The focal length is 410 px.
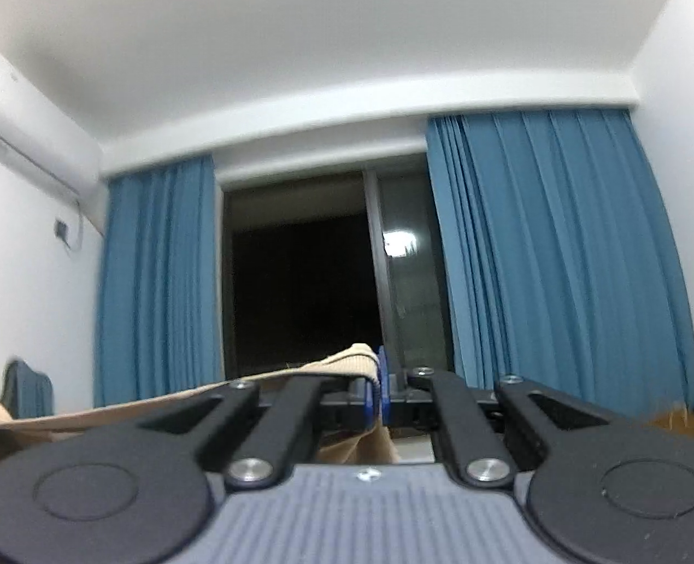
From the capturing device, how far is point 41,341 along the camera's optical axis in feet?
5.387

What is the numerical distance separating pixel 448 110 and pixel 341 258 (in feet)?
3.176

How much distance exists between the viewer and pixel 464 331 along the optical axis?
1659mm

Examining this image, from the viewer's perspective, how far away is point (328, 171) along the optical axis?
7.243 ft

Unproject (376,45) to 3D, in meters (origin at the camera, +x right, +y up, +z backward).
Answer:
(0.125, 1.115, -1.681)

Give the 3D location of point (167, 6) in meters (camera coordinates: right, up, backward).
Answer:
(-0.779, 1.134, -1.288)

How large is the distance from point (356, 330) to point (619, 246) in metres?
1.433

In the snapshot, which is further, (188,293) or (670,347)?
(188,293)

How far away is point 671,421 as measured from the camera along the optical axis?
1269 millimetres

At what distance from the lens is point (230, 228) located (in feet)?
7.724

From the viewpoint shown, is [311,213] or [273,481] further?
[311,213]

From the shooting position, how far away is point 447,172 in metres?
1.848

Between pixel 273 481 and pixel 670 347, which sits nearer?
pixel 273 481

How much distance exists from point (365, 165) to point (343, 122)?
12.98 inches

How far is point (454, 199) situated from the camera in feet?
5.956

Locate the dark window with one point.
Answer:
[304, 278]

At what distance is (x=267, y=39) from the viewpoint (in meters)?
1.586

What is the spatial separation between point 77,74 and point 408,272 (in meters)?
2.018
